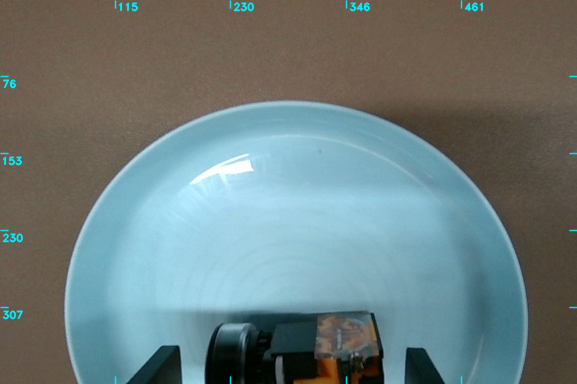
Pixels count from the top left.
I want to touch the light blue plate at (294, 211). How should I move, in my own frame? 1 mm right, 68 mm up, 4 mm back
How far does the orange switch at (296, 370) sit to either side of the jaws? 3 mm right
